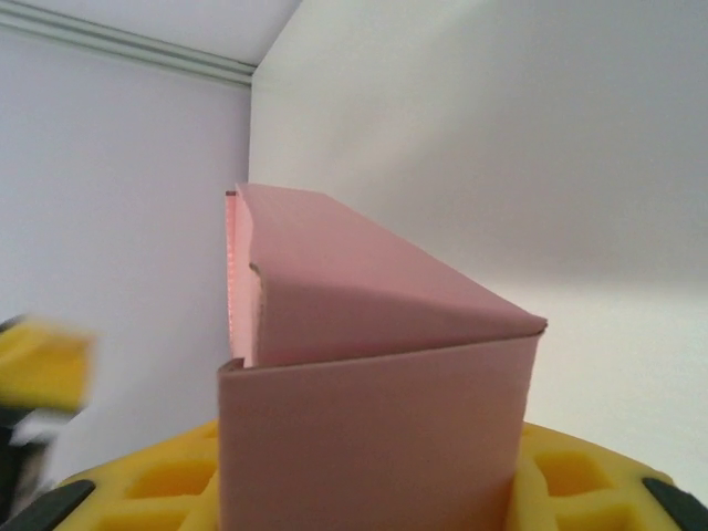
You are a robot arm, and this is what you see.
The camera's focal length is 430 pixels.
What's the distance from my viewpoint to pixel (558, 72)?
226 mm
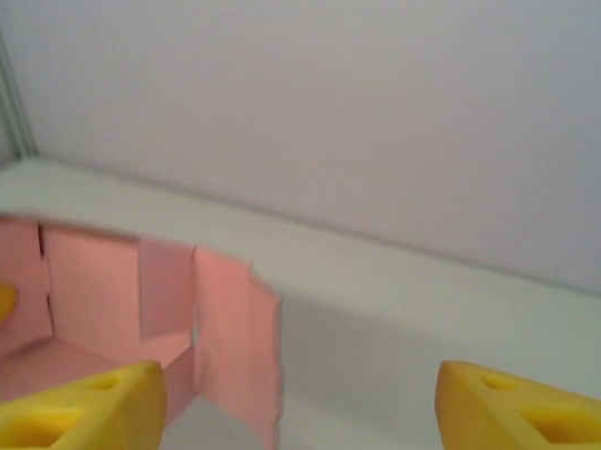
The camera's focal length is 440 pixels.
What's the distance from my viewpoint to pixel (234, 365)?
267 mm
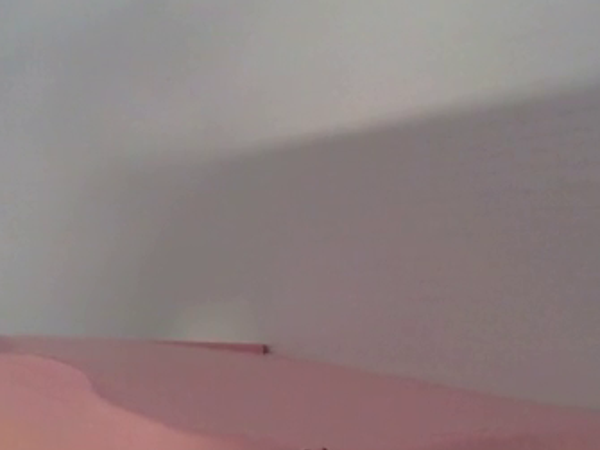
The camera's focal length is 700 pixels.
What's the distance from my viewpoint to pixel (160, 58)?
333 mm
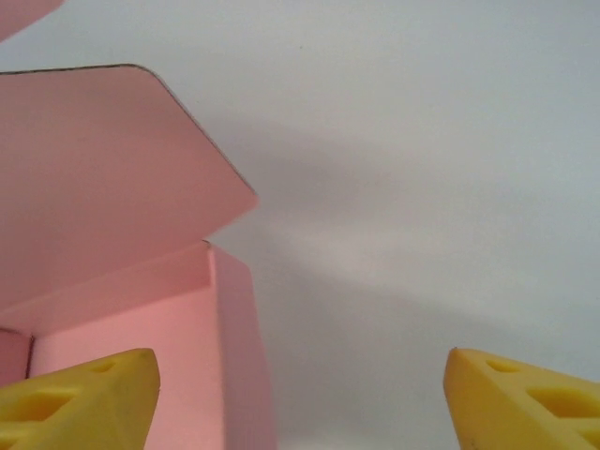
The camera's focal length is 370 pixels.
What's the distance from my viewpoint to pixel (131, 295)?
216 mm
